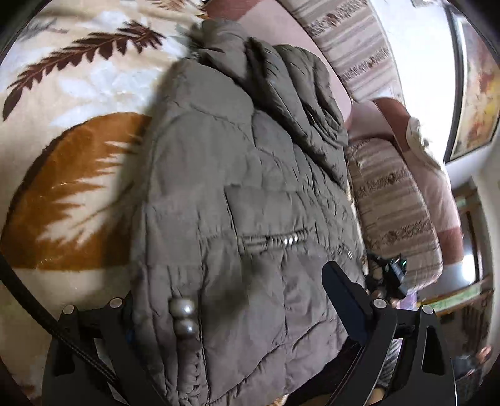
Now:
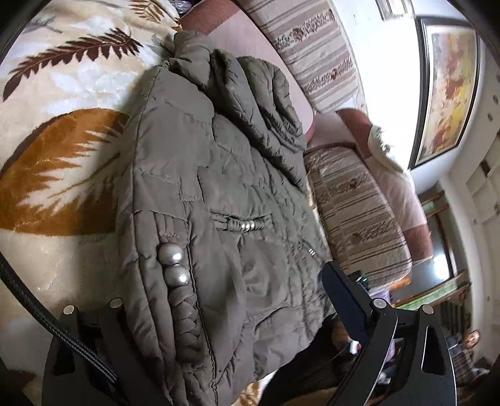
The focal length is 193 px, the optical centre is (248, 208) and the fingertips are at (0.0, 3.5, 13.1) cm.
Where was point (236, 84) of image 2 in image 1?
[277, 77]
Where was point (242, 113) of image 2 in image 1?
[284, 110]
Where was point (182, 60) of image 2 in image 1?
[213, 51]
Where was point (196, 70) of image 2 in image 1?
[229, 61]
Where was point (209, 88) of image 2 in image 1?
[247, 81]
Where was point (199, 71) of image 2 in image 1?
[234, 63]
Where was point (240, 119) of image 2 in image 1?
[282, 115]
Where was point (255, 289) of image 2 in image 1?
[297, 308]
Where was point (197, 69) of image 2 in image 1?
[231, 60]
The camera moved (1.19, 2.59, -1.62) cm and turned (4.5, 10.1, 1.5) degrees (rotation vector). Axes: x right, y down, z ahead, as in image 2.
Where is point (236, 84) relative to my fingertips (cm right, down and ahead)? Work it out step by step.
In image 1: (277, 77)
Lens distortion: significant, but it mostly cancels in the depth
Without the rotation = (277, 77) rotated by (-4.5, -10.1, -1.5) degrees = (239, 99)
Shift in y = 99 - 84 = 15 px
Pixels from centre = 99 - 208 = -109 px
Depth = (focal length · move down - pixels from centre · move ahead) / shift = (193 · 2.59 - (-109) · (-1.62)) / 15 = (499.87 - 176.58) / 15 = 323.29 / 15 = 21.6 cm
Right of the camera ≈ -1.6 cm
Down from the camera ≈ -16.5 cm
Offset = (right, down, depth) - fingertips = (-1.6, -16.5, 21.6) - (0.0, 3.5, 13.1) = (-1.6, -20.0, 8.5) cm
If I closed now, would that point be between the fingertips? no
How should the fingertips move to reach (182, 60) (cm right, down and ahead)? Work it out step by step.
In image 1: (213, 51)
Lens distortion: too large to triangulate
Depth ≈ 18.5 cm
Right of the camera ≈ -8.7 cm
Down from the camera ≈ -19.4 cm
Offset = (right, down, depth) - fingertips = (-8.7, -19.4, 18.5) - (0.0, 3.5, 13.1) = (-8.7, -22.9, 5.4) cm
If I closed now, would that point be between the fingertips? no
